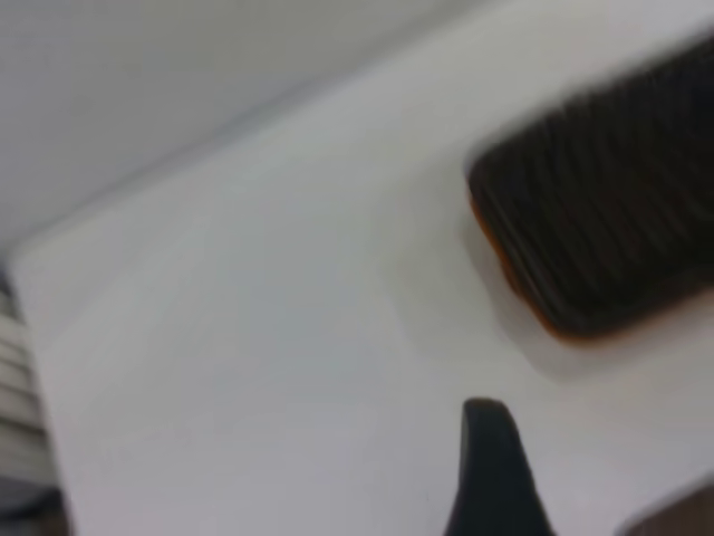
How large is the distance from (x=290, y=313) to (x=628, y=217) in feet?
1.074

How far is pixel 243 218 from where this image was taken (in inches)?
29.11

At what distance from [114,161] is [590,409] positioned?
1.765 ft

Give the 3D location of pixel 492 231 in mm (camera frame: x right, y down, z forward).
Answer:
(109, -38, 585)

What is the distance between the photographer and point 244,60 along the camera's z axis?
693 mm

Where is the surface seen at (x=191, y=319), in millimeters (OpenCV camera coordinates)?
(-179, 45, 707)

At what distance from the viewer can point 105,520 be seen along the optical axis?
0.648 meters

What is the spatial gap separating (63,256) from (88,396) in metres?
0.170

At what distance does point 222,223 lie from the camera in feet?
2.434

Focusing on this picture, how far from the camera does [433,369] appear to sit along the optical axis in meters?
0.635

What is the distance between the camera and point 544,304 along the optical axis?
0.543m

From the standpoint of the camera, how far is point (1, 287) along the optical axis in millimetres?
772

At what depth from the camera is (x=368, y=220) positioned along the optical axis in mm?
706

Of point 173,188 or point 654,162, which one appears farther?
point 173,188

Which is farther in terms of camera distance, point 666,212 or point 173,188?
point 173,188

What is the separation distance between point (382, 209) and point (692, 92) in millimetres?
302

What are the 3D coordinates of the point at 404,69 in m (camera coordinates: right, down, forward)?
(0.044, -0.227, 0.754)

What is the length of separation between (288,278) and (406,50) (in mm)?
287

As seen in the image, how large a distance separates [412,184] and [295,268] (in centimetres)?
14.9

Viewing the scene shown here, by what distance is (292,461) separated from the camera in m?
0.631
